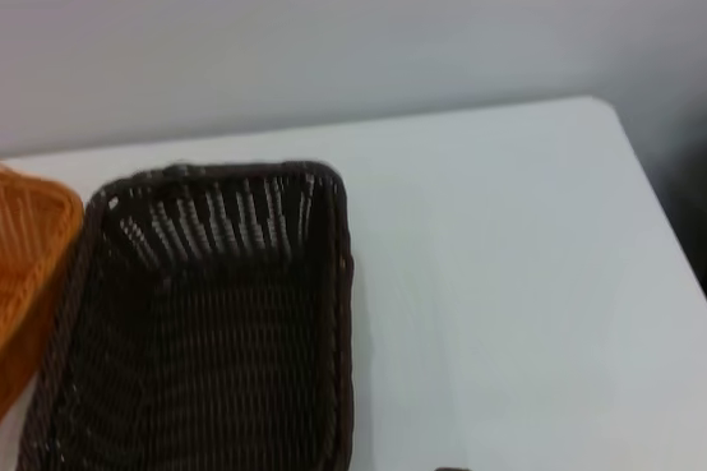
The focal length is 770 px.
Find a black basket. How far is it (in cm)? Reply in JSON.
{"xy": [195, 354], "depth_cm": 60.7}
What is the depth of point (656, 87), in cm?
82.2
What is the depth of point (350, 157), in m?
0.745
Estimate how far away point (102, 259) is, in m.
0.601
